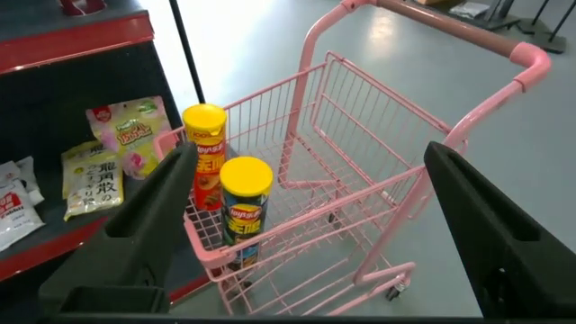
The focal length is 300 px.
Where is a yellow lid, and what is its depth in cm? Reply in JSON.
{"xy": [247, 175], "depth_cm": 37.3}
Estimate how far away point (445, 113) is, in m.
1.89
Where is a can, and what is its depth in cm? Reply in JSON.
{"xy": [204, 115], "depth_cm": 47.3}
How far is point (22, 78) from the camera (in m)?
0.71
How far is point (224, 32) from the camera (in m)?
2.59
